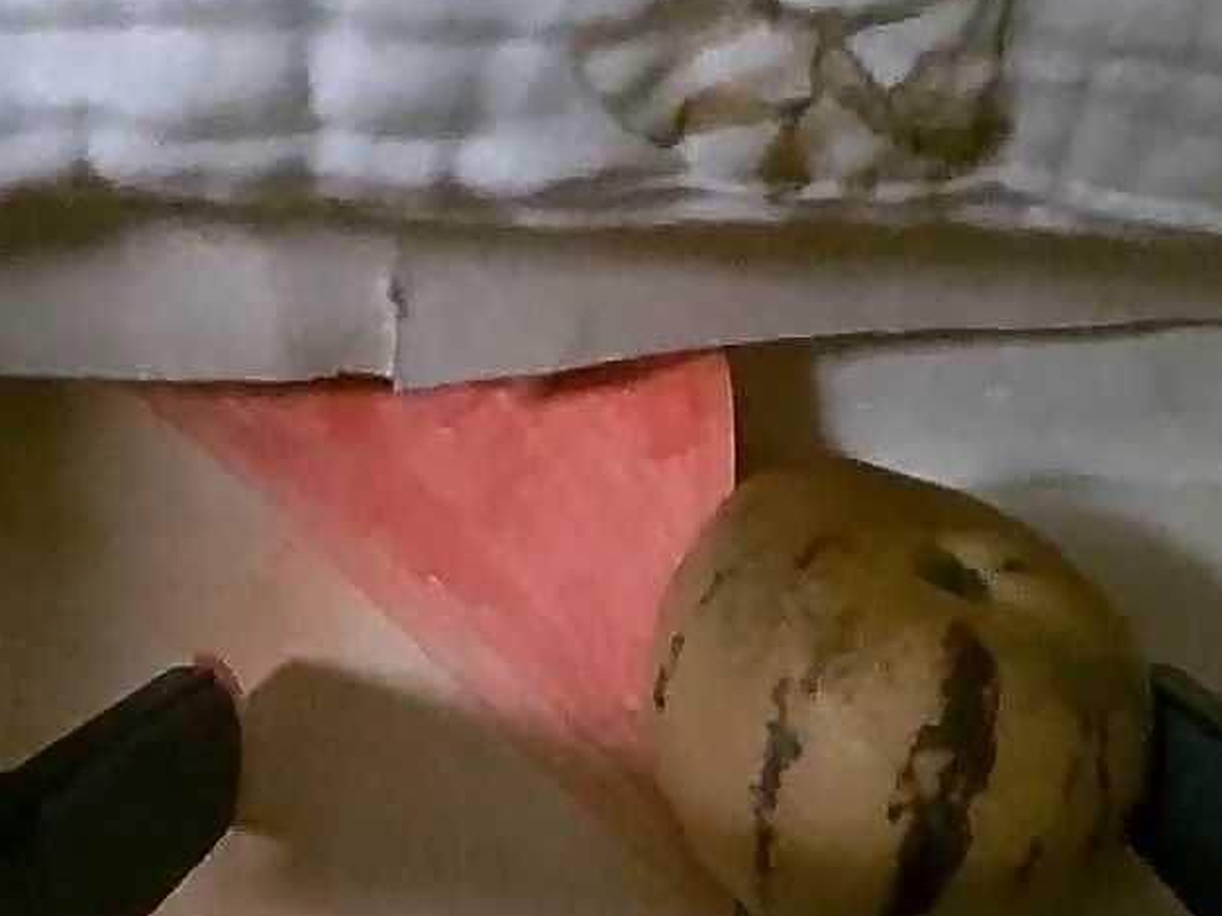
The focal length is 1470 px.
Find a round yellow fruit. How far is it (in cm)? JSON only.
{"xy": [899, 705], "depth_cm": 11.9}
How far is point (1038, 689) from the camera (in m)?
0.120
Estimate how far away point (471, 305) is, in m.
0.146
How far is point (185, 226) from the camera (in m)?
0.135
